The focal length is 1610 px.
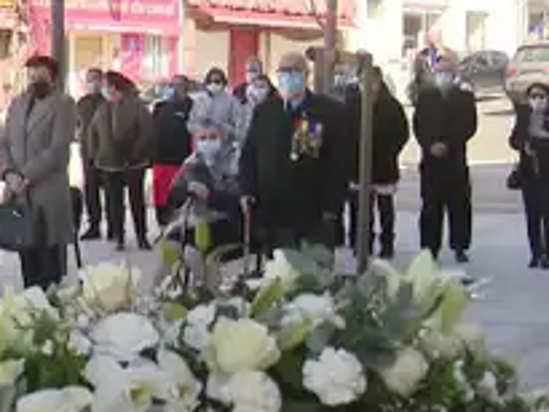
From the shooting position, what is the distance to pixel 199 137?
11009mm

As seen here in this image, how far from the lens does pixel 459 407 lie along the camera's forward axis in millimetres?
2348

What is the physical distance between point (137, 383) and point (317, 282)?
0.58 m

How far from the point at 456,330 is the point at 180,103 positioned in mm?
13845

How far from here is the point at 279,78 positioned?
10472mm

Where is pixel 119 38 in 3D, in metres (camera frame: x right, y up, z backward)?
(-3.88, 4.18, -40.11)

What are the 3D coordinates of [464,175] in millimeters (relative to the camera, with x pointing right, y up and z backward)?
(1543, 249, -13171)

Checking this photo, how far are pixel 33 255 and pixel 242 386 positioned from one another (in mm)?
7896

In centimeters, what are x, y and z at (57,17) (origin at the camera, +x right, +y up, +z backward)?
(-193, 168, -1424)

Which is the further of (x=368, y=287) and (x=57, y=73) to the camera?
(x=57, y=73)

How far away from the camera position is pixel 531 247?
13.1 metres

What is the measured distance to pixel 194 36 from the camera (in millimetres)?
41866

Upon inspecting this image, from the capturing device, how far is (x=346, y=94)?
13.6 meters

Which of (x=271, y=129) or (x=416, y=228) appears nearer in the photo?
(x=271, y=129)

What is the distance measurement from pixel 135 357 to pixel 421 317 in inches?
17.9

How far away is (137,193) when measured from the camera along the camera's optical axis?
48.2 feet

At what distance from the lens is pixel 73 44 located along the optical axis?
129 feet

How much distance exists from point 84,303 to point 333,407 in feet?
1.44

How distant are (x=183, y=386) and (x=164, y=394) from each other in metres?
0.04

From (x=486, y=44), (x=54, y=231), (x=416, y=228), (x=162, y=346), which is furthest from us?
(x=486, y=44)

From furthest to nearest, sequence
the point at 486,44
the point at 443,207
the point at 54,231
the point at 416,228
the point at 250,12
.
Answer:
the point at 486,44
the point at 250,12
the point at 416,228
the point at 443,207
the point at 54,231

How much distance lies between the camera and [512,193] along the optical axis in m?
20.3

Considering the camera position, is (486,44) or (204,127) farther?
(486,44)
